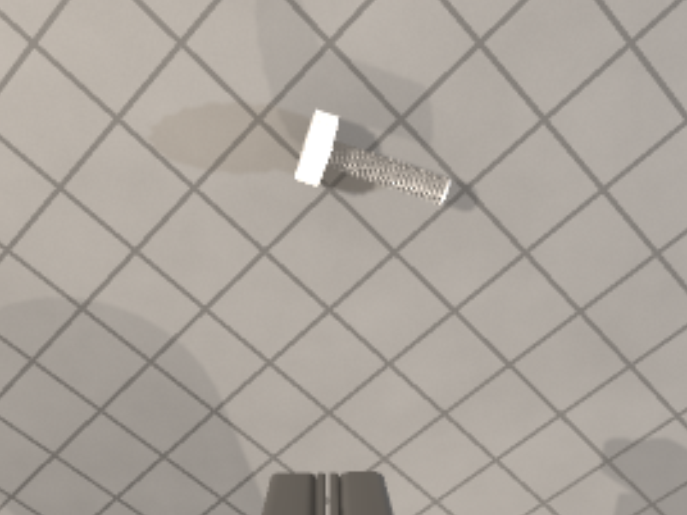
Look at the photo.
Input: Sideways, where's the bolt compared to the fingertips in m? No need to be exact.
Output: Right: 0.01 meters.
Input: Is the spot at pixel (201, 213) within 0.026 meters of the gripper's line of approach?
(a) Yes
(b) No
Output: b
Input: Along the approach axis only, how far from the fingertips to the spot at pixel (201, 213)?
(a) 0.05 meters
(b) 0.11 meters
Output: b
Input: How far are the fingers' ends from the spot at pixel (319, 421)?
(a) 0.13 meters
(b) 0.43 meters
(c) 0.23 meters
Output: a
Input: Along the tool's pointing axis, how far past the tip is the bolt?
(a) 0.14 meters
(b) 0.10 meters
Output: b
